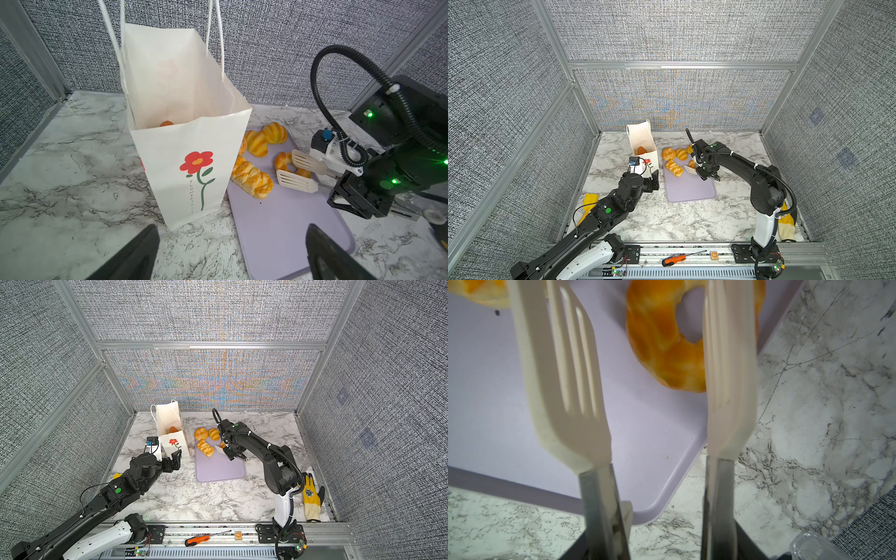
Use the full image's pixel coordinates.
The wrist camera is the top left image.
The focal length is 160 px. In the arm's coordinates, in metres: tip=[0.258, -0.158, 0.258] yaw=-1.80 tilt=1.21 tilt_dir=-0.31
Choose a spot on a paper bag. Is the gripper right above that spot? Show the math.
Paper bag: at (183, 150)
Spot straight below the gripper: (199, 271)
Offset right in the picture ≈ -0.041 m
Offset up in the picture ≈ 0.071 m
Picture right, in the arm's axes = (cos(yaw), sin(yaw)) = (cos(-1.80), sin(-1.80)) = (-0.227, -0.974)
Picture up, in the arm's axes = (-sin(yaw), cos(yaw)) = (0.974, -0.227)
Move = offset right × picture right + offset up × picture up = -0.041 × (-0.227, -0.974) + 0.071 × (0.974, -0.227) = (0.078, 0.024) m
Goal = tip + move = (0.258, -0.158) + (0.078, 0.024) = (0.336, -0.134) m
Length of the move = √(0.078² + 0.024²) = 0.082 m
Lined up (within 0.02 m)? 0.082 ≥ 0.02, so no
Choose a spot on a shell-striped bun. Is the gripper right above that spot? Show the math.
Shell-striped bun: at (274, 132)
Spot straight below the gripper: (199, 271)
Offset right in the picture ≈ 0.187 m
Offset up in the picture ≈ 0.319 m
Picture right, in the arm's axes = (cos(yaw), sin(yaw)) = (cos(-1.80), sin(-1.80)) = (-0.227, -0.974)
Picture up, in the arm's axes = (-sin(yaw), cos(yaw)) = (0.974, -0.227)
Move = offset right × picture right + offset up × picture up = 0.187 × (-0.227, -0.974) + 0.319 × (0.974, -0.227) = (0.268, -0.255) m
Goal = tip + move = (0.258, -0.158) + (0.268, -0.255) = (0.526, -0.413) m
Length of the move = √(0.268² + (-0.255)²) = 0.370 m
Lined up (within 0.02 m)? 0.370 ≥ 0.02, so no
